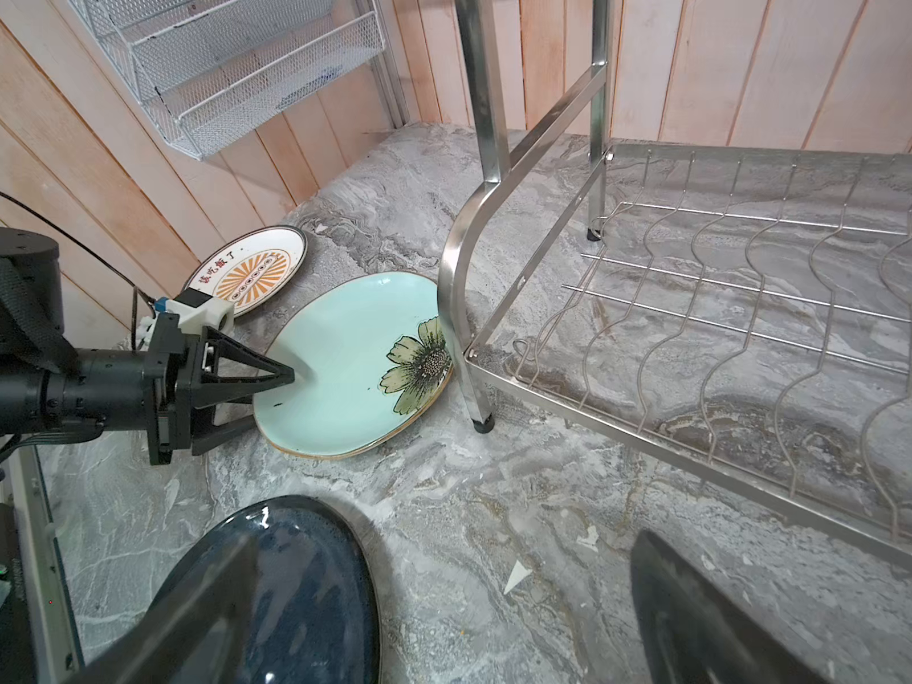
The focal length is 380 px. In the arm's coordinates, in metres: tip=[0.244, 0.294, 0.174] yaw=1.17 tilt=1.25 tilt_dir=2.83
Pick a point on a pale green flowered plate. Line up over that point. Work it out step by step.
Pale green flowered plate: pixel (348, 366)
Where the gripper would land: (517, 648)
Offset right in the image: about -0.130 m
Offset up in the image: about 0.207 m
Image right, in the arm's axes = (cos(yaw), sin(yaw)) = (cos(1.17), sin(1.17)) = (0.390, 0.921)
Image up, in the arm's axes = (-sin(yaw), cos(yaw)) = (-0.921, 0.390)
Move = offset right * image right + offset up * image up = -0.130 * (0.390, 0.921) + 0.207 * (-0.921, 0.390) = (-0.241, -0.039) m
Target = tip + move = (0.244, 0.294) + (-0.241, -0.039) = (0.003, 0.255) m
Distance to move = sqrt((-0.241)^2 + (-0.039)^2) = 0.244 m
Lined up before moving (within 0.02 m)? 0.244 >= 0.02, so no
